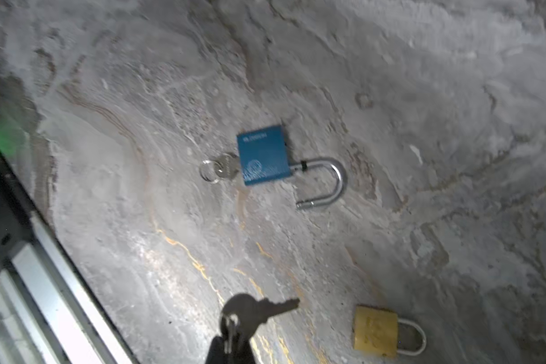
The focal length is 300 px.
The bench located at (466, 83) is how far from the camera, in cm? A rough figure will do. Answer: The bench located at (466, 83) sits about 21 cm away.
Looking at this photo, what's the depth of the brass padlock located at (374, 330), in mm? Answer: I'd say 184 mm.
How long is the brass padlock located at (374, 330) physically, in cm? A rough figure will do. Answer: close to 5 cm
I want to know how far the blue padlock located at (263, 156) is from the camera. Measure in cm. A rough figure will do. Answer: Its depth is about 22 cm.
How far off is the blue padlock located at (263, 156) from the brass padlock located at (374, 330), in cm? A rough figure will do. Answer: About 13 cm, straight-line.
